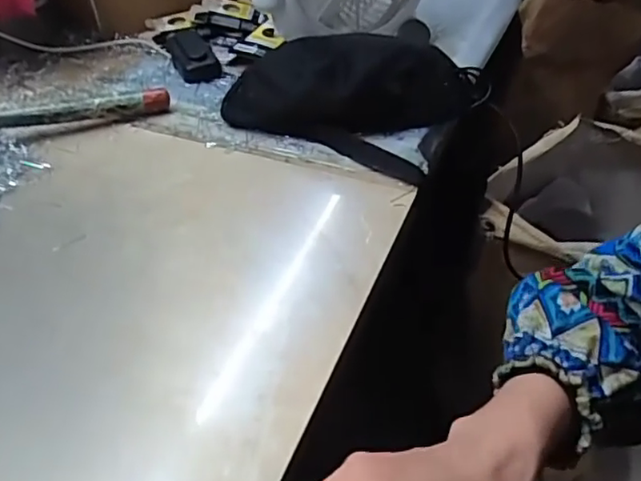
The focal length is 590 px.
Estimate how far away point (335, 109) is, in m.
0.593
